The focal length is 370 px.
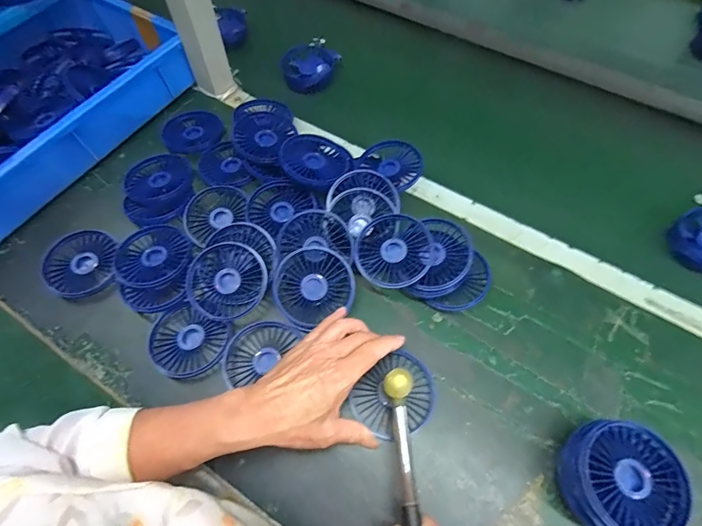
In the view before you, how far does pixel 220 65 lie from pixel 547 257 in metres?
0.541

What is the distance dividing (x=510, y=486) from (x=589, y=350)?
0.171 metres

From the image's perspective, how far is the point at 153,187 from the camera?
1.605 ft

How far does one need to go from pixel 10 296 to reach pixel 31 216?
108 millimetres

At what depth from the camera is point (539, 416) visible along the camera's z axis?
1.248ft

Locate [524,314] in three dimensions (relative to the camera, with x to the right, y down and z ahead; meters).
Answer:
(0.200, 0.060, 0.427)

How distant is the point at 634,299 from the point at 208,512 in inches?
19.41

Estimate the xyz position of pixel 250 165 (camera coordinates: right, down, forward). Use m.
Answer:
(-0.133, -0.129, 0.490)

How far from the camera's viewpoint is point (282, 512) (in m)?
0.345

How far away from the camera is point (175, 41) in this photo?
1.695 feet

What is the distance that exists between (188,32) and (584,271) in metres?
0.615

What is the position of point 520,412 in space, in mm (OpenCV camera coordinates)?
(176, 155, 382)

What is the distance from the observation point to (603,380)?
395mm

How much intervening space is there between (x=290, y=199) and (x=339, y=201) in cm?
7.4

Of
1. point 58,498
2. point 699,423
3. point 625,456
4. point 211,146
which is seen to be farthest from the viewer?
point 211,146

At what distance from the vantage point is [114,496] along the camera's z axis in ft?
0.679

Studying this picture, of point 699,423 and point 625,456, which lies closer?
point 625,456

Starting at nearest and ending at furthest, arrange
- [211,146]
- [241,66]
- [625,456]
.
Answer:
[625,456] < [211,146] < [241,66]

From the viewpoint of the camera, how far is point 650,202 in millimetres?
777

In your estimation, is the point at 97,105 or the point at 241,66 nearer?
the point at 97,105

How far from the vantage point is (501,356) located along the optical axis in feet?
1.336

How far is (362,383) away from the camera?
1.280ft

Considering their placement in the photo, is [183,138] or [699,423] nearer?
[699,423]
